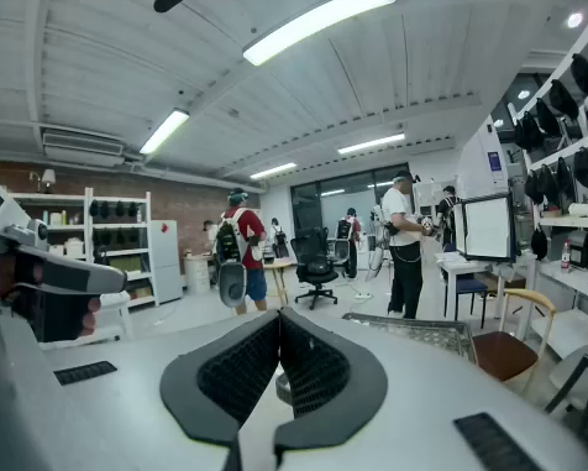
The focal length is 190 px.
Q: What is the depth value of the surface at (x=336, y=308) (m)? A rough figure will do.
A: 2.5
Q: the depth at the surface at (x=436, y=108) (m)? A rough figure will do.
A: 2.1
Q: Could you estimate how far the surface at (x=431, y=268) is from the camera (m)? A rough figure will do.
A: 3.3
